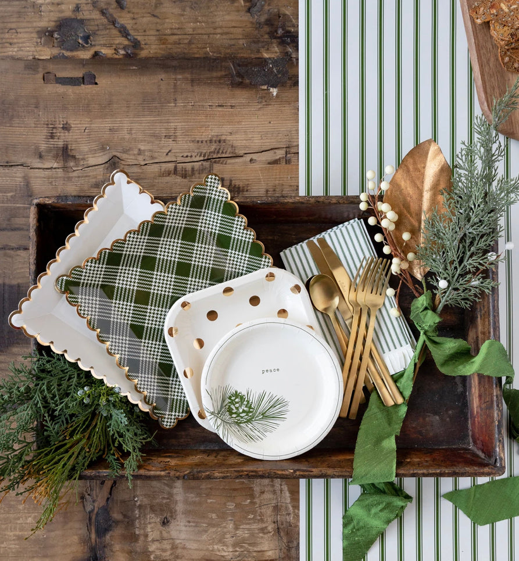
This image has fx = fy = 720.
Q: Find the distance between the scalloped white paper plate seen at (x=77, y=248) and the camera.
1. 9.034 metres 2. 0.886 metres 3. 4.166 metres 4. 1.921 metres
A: 2
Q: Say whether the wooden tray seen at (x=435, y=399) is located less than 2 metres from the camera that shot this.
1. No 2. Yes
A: 2
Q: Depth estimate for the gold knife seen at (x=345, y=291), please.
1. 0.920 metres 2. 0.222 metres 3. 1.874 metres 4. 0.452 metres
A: 1
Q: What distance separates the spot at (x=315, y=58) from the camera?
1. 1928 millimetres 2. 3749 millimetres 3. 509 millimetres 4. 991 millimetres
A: 4
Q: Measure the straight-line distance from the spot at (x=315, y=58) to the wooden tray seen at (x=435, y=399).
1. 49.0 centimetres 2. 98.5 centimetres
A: 1
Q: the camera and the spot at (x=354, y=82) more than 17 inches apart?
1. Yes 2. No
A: 1
